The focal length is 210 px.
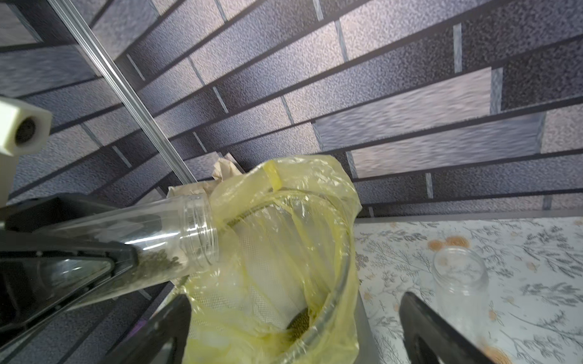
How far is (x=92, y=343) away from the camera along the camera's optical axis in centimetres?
56.5

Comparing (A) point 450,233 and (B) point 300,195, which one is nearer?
(B) point 300,195

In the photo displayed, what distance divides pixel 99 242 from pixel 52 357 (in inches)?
26.45

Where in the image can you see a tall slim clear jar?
(169, 235)

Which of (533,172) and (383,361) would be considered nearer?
(383,361)

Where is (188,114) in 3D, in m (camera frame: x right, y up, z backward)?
(-0.327, 0.200, -0.675)

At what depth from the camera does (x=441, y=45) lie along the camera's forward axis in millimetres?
383

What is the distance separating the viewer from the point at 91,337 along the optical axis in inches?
22.29

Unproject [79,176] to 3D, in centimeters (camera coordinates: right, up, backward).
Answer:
(-58.0, 1.3, -58.0)

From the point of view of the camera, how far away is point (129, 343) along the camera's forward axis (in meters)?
0.068

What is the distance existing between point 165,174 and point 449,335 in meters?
0.883

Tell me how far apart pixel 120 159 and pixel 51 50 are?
0.970 feet

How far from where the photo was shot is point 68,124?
1.890 ft

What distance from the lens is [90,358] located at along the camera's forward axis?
0.558 m

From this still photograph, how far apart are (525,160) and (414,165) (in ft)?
0.638

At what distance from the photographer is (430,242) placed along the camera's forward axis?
47.9 cm

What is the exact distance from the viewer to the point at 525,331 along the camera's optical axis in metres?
0.312
